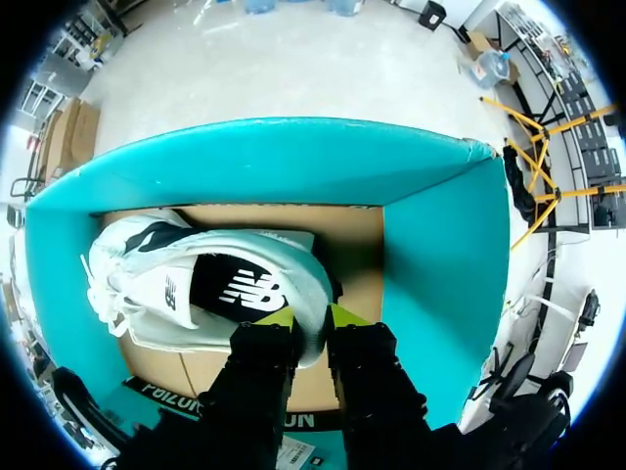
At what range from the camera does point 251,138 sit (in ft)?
0.202

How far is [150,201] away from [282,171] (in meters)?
0.134

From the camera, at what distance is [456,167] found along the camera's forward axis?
3.05 inches

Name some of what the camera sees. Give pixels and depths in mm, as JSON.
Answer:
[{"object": "sneaker", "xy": [196, 283], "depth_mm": 152}, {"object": "teal walls", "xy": [440, 275], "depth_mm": 109}]

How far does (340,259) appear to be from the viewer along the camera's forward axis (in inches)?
8.03

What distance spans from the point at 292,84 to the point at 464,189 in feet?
0.742

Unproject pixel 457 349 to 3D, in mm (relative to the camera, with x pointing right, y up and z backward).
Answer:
(81, -67, -82)

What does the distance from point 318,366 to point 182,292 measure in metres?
0.174

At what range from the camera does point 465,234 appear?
87mm

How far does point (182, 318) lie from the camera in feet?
0.362

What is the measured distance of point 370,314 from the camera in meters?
0.207

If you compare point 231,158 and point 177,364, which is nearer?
point 231,158

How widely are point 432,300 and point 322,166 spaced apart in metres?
0.108

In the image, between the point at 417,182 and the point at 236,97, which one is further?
the point at 236,97

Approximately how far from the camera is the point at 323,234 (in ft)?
0.665

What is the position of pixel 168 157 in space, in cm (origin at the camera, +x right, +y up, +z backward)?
(-5.9, 3.0, -6.5)

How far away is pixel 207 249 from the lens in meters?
0.110

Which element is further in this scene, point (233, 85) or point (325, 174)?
point (233, 85)
